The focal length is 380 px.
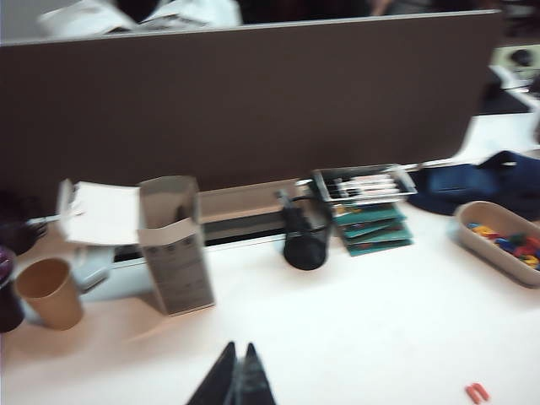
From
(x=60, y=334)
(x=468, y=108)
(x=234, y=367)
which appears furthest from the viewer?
(x=468, y=108)

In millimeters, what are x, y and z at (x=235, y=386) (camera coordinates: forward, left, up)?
(83, 9, -40)

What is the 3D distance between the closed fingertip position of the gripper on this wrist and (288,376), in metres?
0.483

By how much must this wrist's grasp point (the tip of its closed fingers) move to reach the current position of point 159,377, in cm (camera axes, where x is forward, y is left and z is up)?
(43.8, 15.5, -20.3)

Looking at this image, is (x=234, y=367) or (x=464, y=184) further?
(x=464, y=184)

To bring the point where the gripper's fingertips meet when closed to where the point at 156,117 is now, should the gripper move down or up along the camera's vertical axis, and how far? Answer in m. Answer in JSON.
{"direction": "up", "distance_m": 0.188}

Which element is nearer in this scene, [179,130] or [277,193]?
[179,130]

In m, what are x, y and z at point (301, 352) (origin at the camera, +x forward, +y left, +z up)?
(0.562, -0.036, -0.218)

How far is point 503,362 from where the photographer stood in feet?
1.803

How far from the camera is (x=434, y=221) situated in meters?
0.785

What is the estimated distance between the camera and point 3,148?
0.645 meters

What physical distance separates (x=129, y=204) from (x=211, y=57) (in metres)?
0.272

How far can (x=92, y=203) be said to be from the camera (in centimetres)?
53.3

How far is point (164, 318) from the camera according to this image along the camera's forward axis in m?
0.607

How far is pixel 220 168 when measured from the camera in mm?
772

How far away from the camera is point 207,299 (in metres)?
0.611

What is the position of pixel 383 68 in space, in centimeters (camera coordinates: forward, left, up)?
(71.9, -19.9, 25.2)

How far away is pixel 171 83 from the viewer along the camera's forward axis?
25.15 inches

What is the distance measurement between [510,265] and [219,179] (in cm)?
55.5

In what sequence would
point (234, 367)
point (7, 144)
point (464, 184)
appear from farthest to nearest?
point (464, 184)
point (7, 144)
point (234, 367)

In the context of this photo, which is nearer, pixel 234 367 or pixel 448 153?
pixel 234 367

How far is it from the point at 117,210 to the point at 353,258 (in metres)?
0.411

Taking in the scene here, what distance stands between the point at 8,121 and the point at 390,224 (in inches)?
26.88

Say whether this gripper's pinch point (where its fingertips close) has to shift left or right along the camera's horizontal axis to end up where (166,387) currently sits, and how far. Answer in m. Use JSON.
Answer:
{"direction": "left", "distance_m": 0.141}

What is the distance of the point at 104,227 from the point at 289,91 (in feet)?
1.297

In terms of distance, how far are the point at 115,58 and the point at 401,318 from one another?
60.2cm

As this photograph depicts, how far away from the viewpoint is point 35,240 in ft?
2.424
